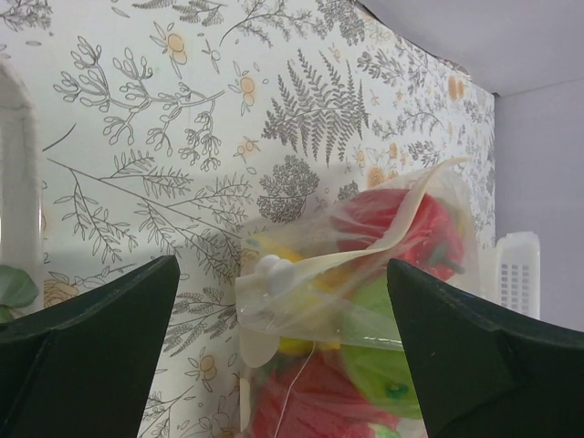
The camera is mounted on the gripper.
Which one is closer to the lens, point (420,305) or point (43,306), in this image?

point (420,305)

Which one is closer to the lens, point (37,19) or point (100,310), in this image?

point (100,310)

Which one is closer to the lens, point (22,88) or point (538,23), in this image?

point (22,88)

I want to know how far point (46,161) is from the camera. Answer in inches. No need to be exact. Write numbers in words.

seven inches

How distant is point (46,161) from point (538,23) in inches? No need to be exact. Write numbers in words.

twenty-three inches

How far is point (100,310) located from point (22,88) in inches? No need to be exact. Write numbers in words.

five inches

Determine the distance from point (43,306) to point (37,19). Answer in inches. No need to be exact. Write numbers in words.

five inches

